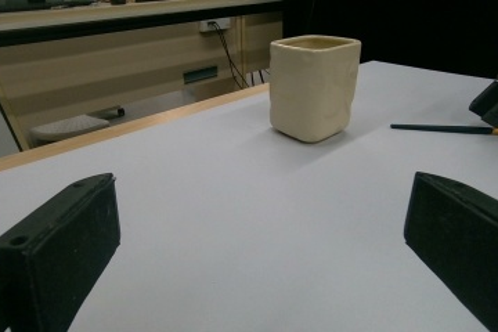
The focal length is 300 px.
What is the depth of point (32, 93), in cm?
120.9
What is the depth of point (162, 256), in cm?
22.0
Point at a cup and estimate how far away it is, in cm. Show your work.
Position in the image: (314, 86)
Edge pixels: (269, 86), (355, 91)
Size in the image = √((355 − 269)² + (91 − 86)²) = 86 px
Real size ≈ 9.9 cm
Depth = focal length × real size ÷ size in the image = 300 × 9.9 ÷ 86 = 34.5 cm
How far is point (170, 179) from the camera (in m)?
0.310
